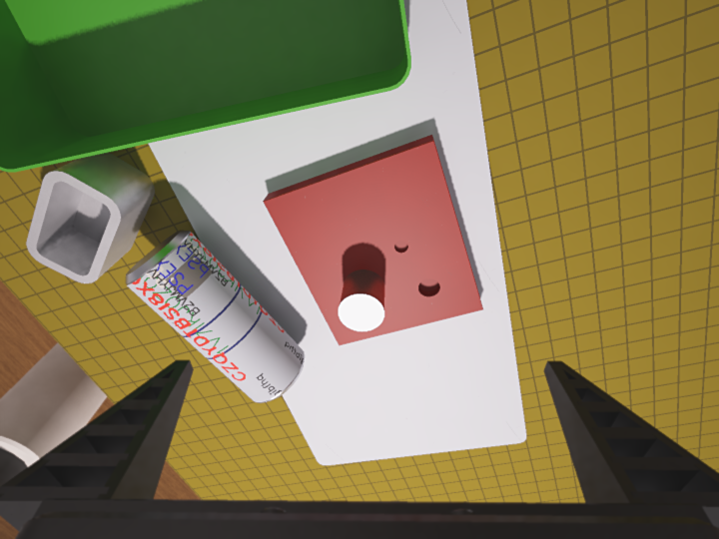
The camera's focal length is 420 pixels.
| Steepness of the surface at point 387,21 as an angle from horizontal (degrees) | 0 |
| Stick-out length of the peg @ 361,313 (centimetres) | 3.0 |
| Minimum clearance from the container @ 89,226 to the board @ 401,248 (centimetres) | 7.9 |
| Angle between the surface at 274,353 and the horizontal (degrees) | 59 |
